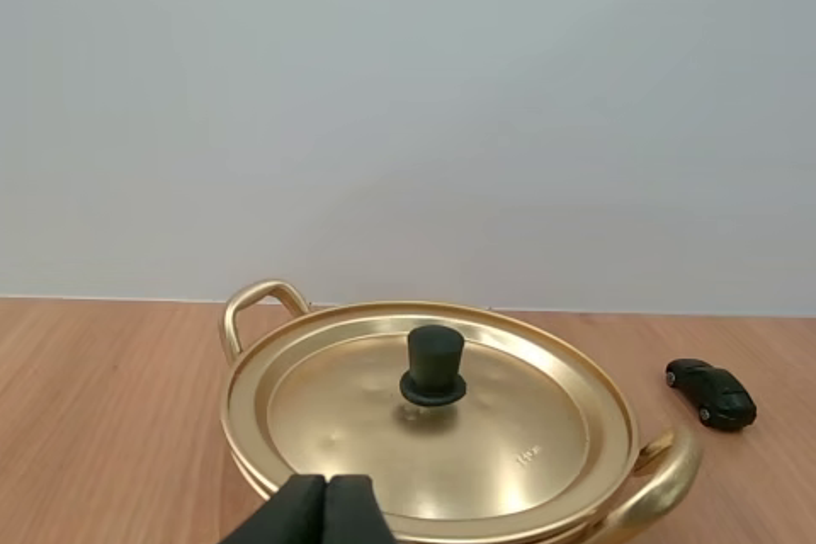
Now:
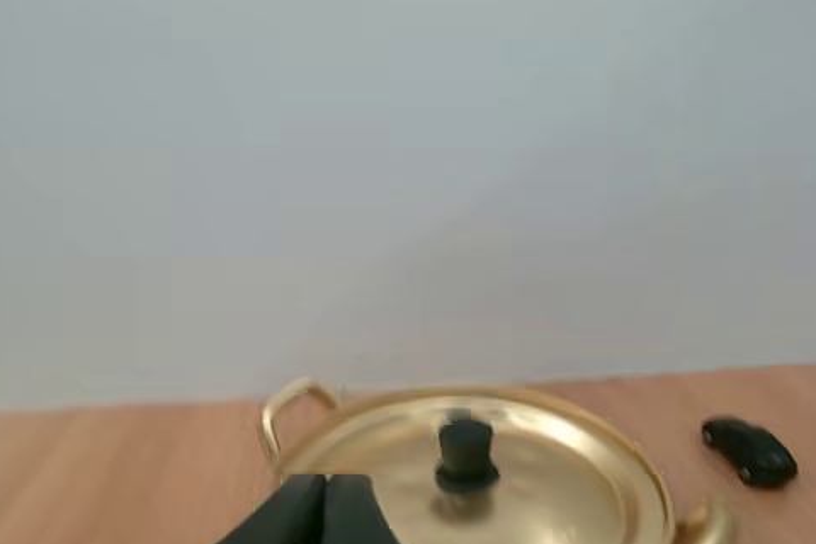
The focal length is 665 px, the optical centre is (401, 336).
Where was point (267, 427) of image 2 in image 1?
[229, 327]
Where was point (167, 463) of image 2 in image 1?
[122, 359]
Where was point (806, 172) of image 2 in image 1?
[803, 119]
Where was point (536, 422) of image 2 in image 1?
[507, 343]
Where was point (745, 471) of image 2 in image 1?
[705, 412]
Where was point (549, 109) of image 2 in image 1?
[552, 22]
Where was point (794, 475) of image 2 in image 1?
[753, 419]
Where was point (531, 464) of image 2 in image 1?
[499, 382]
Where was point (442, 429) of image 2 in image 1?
[413, 337]
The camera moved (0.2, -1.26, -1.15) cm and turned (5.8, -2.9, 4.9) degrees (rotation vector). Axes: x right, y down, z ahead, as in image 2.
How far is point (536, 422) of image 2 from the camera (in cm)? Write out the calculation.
Same point in image 1: (507, 343)
Lens distortion: small
Without the rotation = (507, 343) rotated by (-5.8, 2.9, -4.9) degrees = (546, 400)
Disparity in y = 400 - 422 = -22 px
Pixels from centre = 400 - 336 = 64 px
Depth = (focal length * move down - pixels from centre * move ahead) / disparity = (665 * (-1.26) - 64 * (-1.15)) / (-22) = (-837.9 - (-73.6)) / (-22) = -764.3 / (-22) = 34.7 cm
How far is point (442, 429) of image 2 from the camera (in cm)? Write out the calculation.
Same point in image 1: (413, 337)
Lens distortion: small
Without the rotation = (413, 337) rotated by (-5.8, 2.9, -4.9) degrees = (450, 402)
Disparity in y = 402 - 429 = -27 px
Pixels from centre = 402 - 336 = 66 px
Depth = (focal length * move down - pixels from centre * move ahead) / disparity = (665 * (-1.26) - 66 * (-1.15)) / (-27) = (-837.9 - (-75.9)) / (-27) = -762 / (-27) = 28.2 cm
